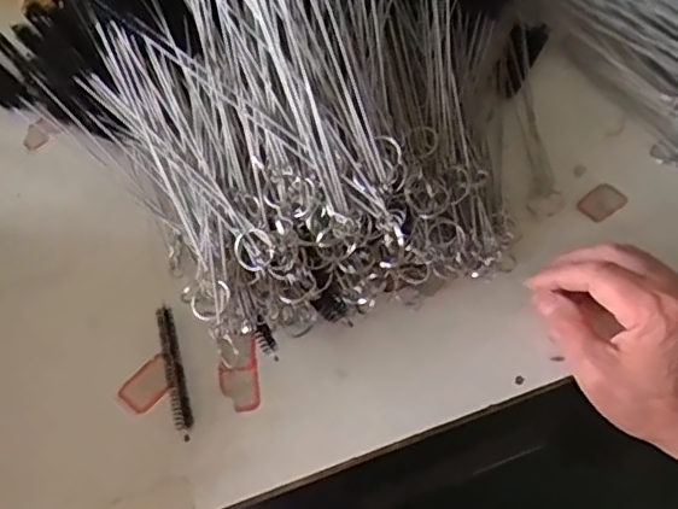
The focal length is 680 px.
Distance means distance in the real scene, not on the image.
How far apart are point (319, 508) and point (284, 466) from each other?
7.11 inches

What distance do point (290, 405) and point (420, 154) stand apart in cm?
17.6

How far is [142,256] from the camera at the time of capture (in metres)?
0.44

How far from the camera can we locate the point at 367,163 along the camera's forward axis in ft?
1.35

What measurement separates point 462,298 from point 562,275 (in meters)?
0.06

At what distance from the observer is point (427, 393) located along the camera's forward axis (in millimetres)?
410

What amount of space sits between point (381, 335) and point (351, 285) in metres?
0.04

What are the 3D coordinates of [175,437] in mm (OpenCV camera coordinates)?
(-94, 105, 389)

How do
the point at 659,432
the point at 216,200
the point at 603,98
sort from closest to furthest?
1. the point at 659,432
2. the point at 216,200
3. the point at 603,98

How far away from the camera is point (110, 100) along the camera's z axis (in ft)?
1.58

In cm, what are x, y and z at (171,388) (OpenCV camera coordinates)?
(-9.9, 7.9, 39.9)

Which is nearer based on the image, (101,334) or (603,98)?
(101,334)

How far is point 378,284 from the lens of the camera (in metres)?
0.41

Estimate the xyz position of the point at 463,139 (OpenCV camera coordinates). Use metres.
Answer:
(0.084, -0.078, 0.454)

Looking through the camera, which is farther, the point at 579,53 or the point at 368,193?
the point at 579,53

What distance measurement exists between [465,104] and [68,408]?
0.33 meters

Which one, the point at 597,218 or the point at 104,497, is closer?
the point at 104,497

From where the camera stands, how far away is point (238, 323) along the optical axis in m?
0.41

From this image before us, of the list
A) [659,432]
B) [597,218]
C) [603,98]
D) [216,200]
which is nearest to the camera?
[659,432]

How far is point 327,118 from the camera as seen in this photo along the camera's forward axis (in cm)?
42.6

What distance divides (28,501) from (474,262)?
0.973 ft

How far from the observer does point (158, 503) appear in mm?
374

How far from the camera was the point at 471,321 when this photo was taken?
0.43m
